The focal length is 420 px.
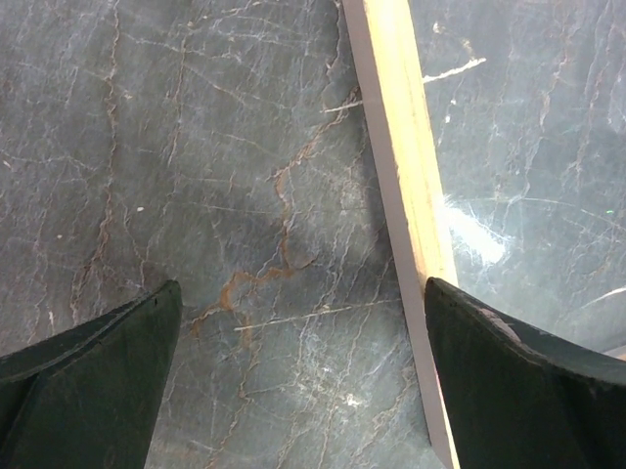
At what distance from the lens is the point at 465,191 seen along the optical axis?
0.173m

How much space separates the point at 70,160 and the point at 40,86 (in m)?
0.026

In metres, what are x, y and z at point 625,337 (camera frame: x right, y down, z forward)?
(0.145, 0.048, 0.197)

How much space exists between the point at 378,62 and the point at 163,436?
16.3cm

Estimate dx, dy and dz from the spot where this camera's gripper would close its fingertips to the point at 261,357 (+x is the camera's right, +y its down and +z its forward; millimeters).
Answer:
(-16, 29, 17)

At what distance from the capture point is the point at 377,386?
0.580 feet

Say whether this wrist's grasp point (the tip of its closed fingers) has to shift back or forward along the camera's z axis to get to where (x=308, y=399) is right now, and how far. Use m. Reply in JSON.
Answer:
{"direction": "forward", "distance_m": 0.023}

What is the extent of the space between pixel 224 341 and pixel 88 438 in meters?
0.079

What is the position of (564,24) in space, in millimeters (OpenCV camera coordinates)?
(102, -85, 172)

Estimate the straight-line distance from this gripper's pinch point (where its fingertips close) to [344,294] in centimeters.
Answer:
2.7

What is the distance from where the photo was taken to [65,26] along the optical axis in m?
0.139

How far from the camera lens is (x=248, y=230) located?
6.25 inches

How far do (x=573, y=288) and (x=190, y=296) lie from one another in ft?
0.541

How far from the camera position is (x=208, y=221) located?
6.13 inches

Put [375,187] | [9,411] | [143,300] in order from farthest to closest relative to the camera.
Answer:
[375,187] > [143,300] > [9,411]

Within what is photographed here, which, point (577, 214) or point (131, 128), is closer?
point (131, 128)

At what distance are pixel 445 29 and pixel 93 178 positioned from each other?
14.2 cm

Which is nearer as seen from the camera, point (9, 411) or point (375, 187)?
point (9, 411)

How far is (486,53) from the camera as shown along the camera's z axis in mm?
167

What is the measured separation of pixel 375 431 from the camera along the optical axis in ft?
0.588

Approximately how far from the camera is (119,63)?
0.143m

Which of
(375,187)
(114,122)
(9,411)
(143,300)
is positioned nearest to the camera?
(9,411)

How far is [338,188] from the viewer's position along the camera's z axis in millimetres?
163

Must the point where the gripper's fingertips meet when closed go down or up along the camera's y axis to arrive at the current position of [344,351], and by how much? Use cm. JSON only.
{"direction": "down", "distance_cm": 2.9}

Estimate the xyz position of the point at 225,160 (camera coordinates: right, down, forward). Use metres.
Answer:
(-0.032, -0.027, 0.154)

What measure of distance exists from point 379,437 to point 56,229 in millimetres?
152

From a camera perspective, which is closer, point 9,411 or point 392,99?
point 9,411
